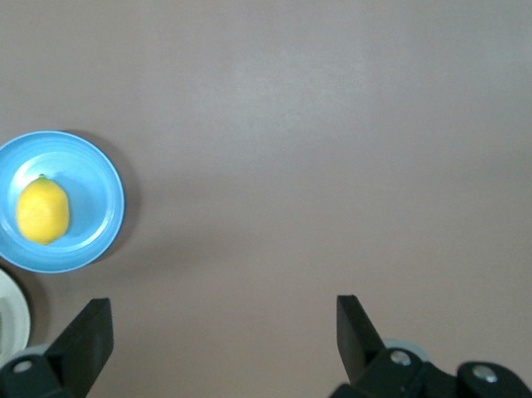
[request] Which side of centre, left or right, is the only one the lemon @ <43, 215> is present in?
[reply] Left.
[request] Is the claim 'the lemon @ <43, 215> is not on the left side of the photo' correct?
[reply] No.
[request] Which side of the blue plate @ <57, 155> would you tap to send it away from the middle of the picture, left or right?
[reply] Right.
